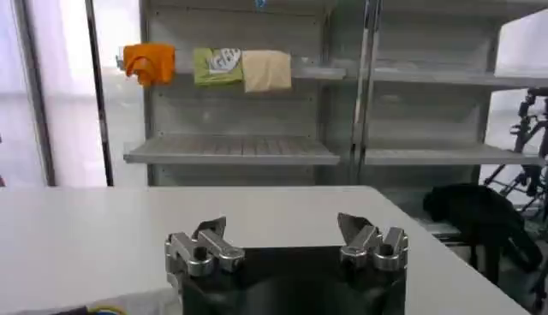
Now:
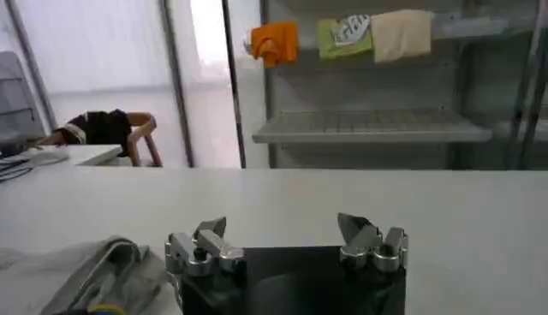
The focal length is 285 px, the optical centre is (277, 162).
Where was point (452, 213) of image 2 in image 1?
[275, 221]
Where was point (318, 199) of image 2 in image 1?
[163, 214]
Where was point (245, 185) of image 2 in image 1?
[88, 203]
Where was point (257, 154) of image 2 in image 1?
[132, 175]
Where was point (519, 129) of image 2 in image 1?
[354, 156]
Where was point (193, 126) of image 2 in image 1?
[56, 142]
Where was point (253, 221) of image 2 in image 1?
[82, 238]
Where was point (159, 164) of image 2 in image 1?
[4, 184]
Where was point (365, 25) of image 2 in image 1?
[236, 57]
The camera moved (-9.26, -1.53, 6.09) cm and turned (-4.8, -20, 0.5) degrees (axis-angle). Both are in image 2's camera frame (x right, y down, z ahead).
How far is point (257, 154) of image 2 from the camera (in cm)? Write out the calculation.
Same point in image 1: (132, 175)
Lens distortion: small
Without the rotation = (132, 175) rotated by (4.8, 20, -0.5) degrees = (242, 151)
Shift in x = 242 - 257 = -15 px
Pixels from centre = 242 - 277 = -35 px
Depth = (focal length · move right - pixels from centre · move ahead) / shift = (285 · (-9.26) - (-35) · 6.09) / (-15) = (-2639.1 - (-213.15)) / (-15) = -2425.95 / (-15) = 161.7 cm
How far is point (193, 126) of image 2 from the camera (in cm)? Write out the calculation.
Same point in image 1: (56, 142)
Lens distortion: small
Without the rotation = (56, 142) rotated by (4.8, 20, -0.5) degrees = (184, 124)
Shift in x = 184 - 193 = -9 px, too small to triangulate
Depth ≈ 197.6 cm
